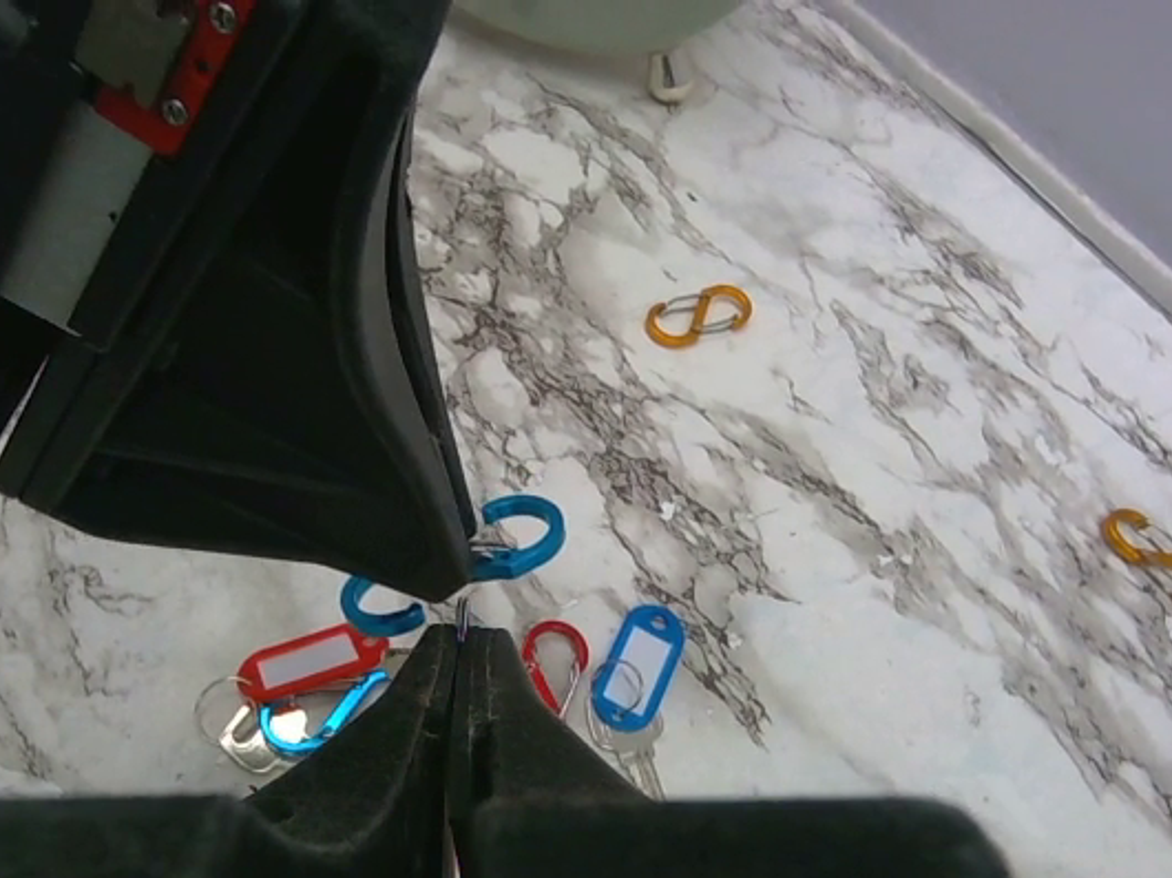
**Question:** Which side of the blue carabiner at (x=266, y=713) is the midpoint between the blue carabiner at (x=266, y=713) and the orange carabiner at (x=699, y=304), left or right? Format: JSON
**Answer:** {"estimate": "right"}

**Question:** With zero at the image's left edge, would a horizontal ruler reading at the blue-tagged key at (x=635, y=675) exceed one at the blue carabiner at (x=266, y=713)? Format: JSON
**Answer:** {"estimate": "yes"}

